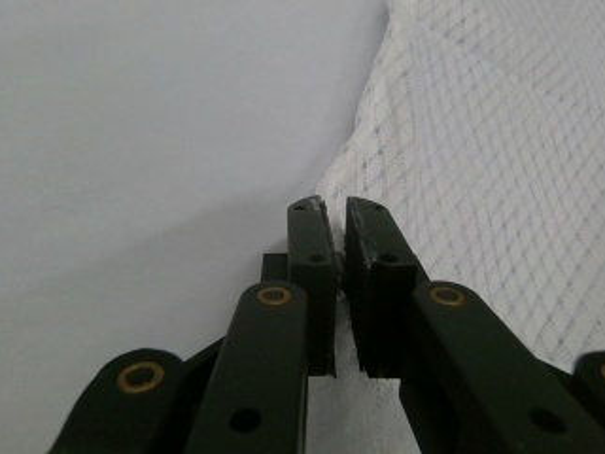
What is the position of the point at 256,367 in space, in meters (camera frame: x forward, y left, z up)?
(0.056, 0.006, -0.019)

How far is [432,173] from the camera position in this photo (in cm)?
13.5

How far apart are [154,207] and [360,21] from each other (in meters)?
0.10

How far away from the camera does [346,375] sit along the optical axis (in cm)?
9.6

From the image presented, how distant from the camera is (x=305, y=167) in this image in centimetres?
12.9

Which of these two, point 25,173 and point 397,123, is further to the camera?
point 397,123

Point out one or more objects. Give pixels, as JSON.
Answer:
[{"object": "mesh bag", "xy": [534, 142]}]

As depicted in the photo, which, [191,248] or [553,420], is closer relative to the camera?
[553,420]

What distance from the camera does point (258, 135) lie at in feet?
0.42

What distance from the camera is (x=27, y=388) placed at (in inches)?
3.61

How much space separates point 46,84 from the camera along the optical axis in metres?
0.12

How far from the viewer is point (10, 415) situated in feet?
0.29

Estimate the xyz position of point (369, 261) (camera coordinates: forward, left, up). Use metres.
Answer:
(0.079, -0.013, -0.007)

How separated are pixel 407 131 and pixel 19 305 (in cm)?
12.1

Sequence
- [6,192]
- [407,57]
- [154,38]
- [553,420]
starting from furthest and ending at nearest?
[407,57] > [154,38] > [6,192] > [553,420]

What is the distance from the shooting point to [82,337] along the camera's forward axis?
0.321ft

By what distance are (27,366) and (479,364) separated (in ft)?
0.32
